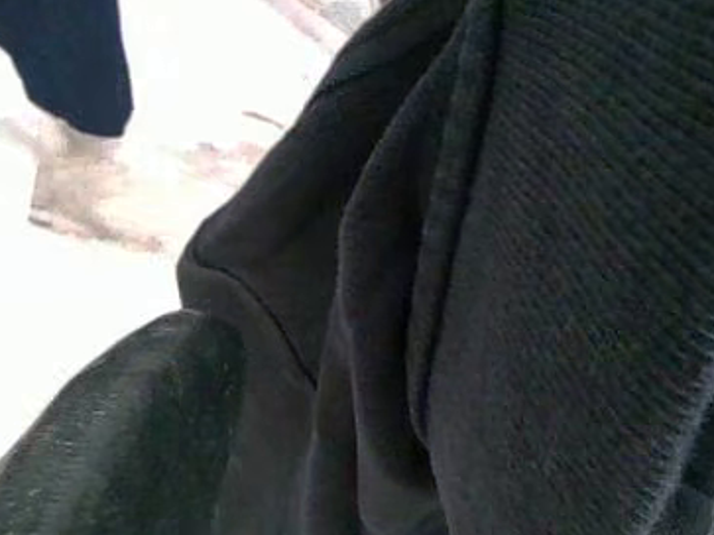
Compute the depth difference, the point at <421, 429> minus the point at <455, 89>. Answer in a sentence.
The offset in depth of the point at <421, 429> relative to the point at <455, 89> is 2.6 cm.
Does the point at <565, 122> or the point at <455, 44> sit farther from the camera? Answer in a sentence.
Of the two, the point at <565, 122> and the point at <455, 44>, the farther is the point at <455, 44>.
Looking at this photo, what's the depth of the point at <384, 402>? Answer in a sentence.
The distance from the camera to the point at <384, 402> is 12.5 cm.
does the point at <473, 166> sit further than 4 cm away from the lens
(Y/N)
Y.
